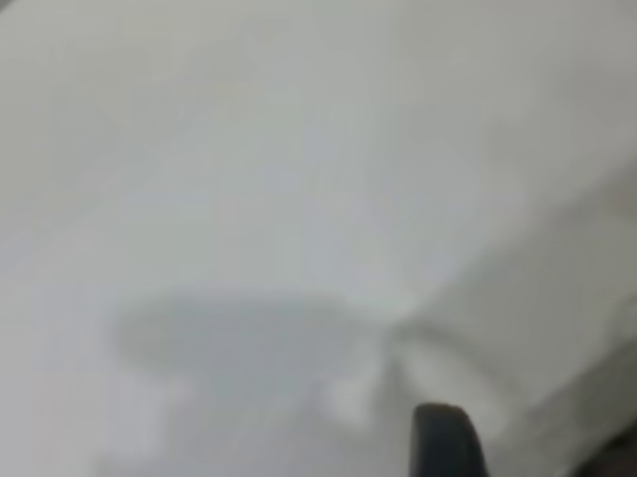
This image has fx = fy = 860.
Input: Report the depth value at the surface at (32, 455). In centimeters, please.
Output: 35.5
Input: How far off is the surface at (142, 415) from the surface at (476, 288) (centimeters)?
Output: 15.2
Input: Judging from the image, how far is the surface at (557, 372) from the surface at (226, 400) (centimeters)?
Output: 14.1
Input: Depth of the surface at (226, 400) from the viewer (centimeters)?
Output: 36.1
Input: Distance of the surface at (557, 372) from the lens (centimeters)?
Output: 36.6
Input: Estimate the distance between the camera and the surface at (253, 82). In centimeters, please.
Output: 38.5
